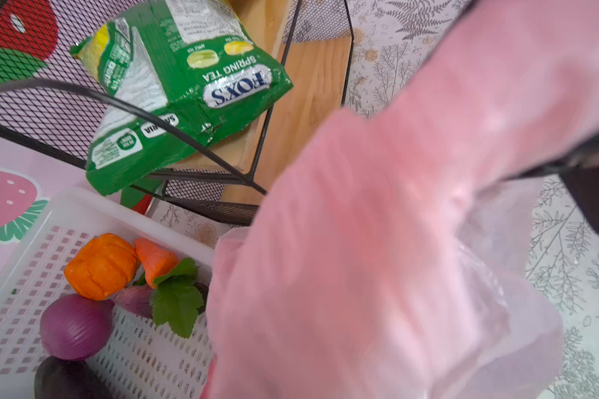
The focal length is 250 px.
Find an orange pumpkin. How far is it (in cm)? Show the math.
Location: (100, 271)
Edge pixels: (82, 247), (123, 287)
Apparent span = sqrt((123 - 82)^2 + (287 - 247)^2) = 57 px
Physical span: about 6.8 cm
Depth = focal length * physical span / apparent span = 250 * 6.8 / 57 = 29.8 cm
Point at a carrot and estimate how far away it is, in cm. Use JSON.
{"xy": [158, 260], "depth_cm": 28.1}
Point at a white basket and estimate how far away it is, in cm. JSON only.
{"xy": [150, 363], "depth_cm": 30.4}
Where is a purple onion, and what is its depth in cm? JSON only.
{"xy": [75, 330], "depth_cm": 28.8}
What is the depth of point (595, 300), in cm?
22.0
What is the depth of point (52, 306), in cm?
29.5
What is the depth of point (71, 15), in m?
0.307
